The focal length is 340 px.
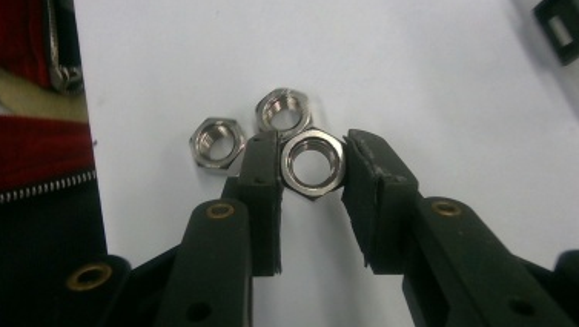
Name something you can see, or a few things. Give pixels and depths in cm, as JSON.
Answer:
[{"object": "red zipped garment", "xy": [17, 138], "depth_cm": 15.6}]

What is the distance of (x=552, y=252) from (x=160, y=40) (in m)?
0.18

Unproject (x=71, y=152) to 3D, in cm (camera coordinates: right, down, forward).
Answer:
(-11.2, -0.5, 17.1)

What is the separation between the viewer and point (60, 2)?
19.9 cm

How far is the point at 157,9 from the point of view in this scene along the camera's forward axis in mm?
160

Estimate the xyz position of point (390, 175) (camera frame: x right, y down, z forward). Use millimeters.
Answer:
(23, 3, 76)

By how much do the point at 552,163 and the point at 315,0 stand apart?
118mm

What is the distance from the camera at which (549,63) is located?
0.444 ft

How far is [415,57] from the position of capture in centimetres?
14.1

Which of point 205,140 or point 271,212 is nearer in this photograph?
point 271,212

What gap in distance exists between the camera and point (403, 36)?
5.69 inches

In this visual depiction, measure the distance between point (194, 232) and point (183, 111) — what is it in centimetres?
8.9

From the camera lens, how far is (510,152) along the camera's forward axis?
127mm

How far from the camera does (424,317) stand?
67 millimetres

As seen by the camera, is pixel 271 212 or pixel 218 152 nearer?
pixel 271 212

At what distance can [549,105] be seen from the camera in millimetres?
131

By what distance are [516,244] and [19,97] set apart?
0.905 ft

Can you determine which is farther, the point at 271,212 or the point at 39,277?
the point at 39,277
